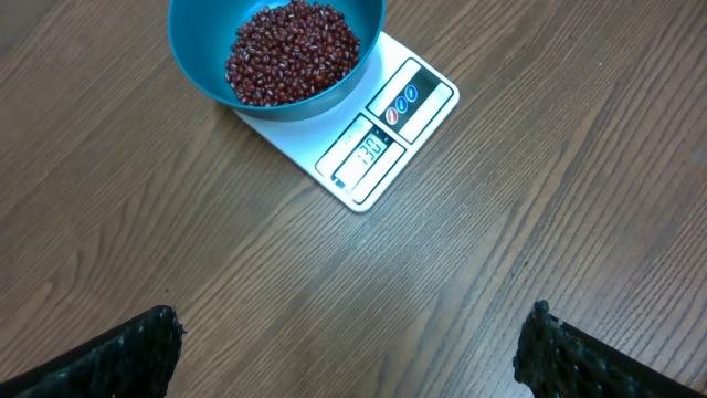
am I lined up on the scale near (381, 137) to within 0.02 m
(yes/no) no
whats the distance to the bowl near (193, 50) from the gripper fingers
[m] Distance is 0.278 m.
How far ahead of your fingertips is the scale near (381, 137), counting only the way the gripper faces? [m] 0.249 m from the fingertips.
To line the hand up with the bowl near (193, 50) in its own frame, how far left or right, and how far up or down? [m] The in-plane displacement from the gripper axis to the bowl near (193, 50) amounts to 0.130 m to the left and 0.054 m up.
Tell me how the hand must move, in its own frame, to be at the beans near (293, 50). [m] Shift 0.053 m to the left, 0.052 m up and 0.264 m forward.
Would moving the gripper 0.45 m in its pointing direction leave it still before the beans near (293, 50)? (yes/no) no
